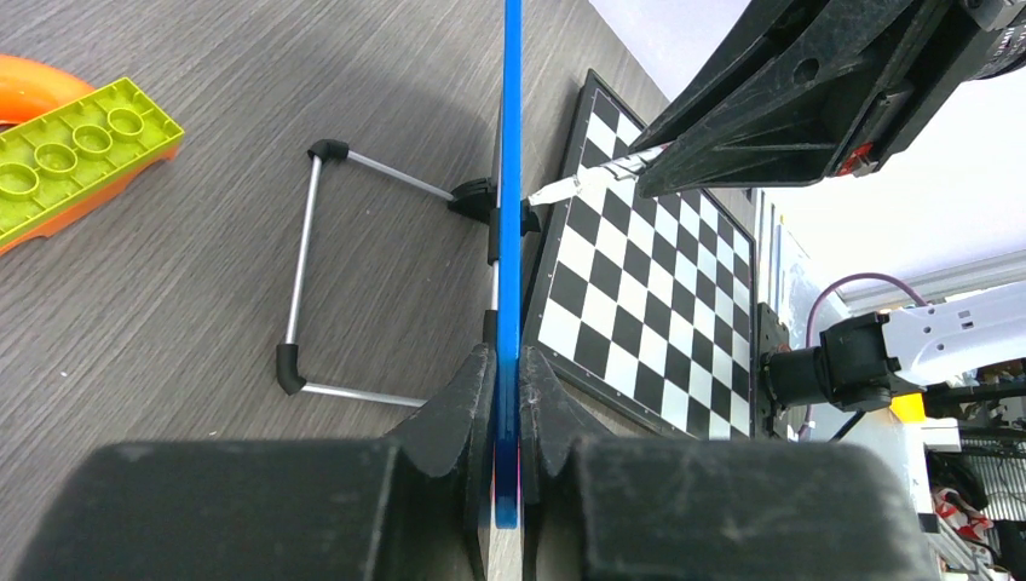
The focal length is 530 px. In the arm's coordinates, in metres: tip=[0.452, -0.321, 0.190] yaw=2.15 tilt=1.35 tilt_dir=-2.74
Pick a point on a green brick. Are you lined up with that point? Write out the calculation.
Green brick: at (69, 151)
Where the gripper would land if lowered vertically: (309, 430)
Error right in the picture ≈ -0.124 m
Error up in the picture ≈ 0.093 m
Picture right, in the arm's axes = (cos(yaw), sin(yaw)) = (cos(2.15), sin(2.15)) = (-0.547, 0.837)
Picture up, in the arm's axes = (-sin(yaw), cos(yaw)) = (-0.837, -0.547)
Move = error right × picture right + error up × picture up = -0.124 × (-0.547, 0.837) + 0.093 × (-0.837, -0.547) = (-0.010, -0.155) m
Goal = tip + move = (0.452, -0.321) + (-0.010, -0.155) = (0.442, -0.476) m
Length of the move = √((-0.010)² + (-0.155)²) = 0.155 m
Lined up (within 0.02 m)? 0.155 ≥ 0.02, so no
